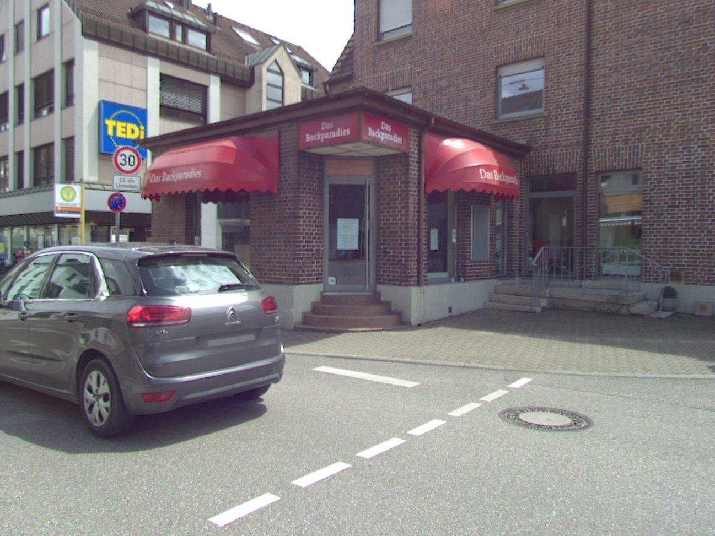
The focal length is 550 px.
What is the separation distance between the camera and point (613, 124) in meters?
12.9

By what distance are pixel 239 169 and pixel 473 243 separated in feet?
17.8

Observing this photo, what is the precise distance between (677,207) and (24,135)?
2533 cm

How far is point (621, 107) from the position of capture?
12.8 m

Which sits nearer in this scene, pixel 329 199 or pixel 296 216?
pixel 296 216

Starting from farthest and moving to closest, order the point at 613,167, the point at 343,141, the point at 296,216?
the point at 613,167 → the point at 296,216 → the point at 343,141

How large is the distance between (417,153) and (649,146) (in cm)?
565

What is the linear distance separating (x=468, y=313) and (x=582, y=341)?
3305 mm

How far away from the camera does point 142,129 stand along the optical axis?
22138mm

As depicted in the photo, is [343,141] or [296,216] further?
[296,216]

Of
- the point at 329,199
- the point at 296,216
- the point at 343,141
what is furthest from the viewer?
the point at 329,199

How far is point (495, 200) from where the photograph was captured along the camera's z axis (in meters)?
13.2

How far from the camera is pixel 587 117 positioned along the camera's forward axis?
43.4 feet

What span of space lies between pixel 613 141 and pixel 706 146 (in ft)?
5.82

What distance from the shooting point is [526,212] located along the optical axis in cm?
1434

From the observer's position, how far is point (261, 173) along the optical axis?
33.0 feet

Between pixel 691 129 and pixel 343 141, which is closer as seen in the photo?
pixel 343 141

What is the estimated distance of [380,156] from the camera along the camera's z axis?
1065 cm

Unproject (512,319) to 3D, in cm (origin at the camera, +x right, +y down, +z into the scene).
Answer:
(301, 97, 1106)

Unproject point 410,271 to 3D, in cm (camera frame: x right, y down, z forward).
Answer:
(97, 5, 1040)

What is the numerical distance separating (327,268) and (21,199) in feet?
56.0

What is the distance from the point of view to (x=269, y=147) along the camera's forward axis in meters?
10.2

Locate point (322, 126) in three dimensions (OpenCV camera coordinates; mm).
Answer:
(-621, -2434, 9619)
